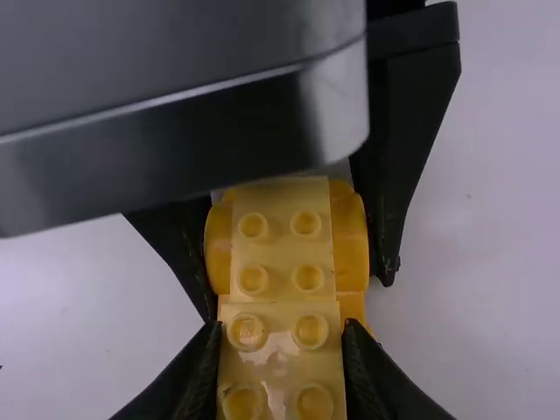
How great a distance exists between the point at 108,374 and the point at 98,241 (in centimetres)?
5.8

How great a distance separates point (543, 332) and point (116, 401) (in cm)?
16.3

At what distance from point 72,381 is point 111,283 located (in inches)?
1.63

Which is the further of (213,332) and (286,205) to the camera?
(286,205)

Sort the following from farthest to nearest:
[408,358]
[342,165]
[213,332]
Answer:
1. [342,165]
2. [408,358]
3. [213,332]

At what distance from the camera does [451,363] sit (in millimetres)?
123

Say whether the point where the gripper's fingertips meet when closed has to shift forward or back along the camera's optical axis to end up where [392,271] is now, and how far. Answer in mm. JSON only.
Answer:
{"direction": "forward", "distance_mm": 29}

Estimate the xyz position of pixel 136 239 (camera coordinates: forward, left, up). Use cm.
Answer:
(15.5, 6.5, -1.1)

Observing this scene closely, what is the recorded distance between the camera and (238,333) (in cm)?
9.0

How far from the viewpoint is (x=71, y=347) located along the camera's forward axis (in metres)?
0.14

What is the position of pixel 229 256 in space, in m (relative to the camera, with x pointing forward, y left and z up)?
(0.104, 0.016, -0.013)

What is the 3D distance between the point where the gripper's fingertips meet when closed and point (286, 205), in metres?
0.04

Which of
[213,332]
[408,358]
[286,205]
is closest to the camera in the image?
[213,332]

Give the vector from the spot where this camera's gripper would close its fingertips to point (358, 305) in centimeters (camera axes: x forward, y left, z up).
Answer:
(1.6, -2.4, 0.5)

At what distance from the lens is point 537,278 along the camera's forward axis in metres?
0.13

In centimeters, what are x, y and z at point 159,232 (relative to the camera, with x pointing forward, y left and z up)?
(10.1, 3.6, -0.5)

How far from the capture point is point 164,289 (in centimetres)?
14.6

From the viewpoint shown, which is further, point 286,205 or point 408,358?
point 408,358

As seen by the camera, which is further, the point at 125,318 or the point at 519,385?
the point at 125,318

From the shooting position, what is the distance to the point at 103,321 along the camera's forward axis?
14.5 cm

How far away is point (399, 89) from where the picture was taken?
7.8 centimetres

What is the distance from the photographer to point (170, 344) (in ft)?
0.46

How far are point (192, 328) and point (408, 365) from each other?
0.278 ft

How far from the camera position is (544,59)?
15.6 centimetres

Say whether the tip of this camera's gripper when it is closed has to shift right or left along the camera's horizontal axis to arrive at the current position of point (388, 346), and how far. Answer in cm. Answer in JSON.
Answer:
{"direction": "right", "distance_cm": 3.9}

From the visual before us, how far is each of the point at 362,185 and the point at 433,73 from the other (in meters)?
0.04
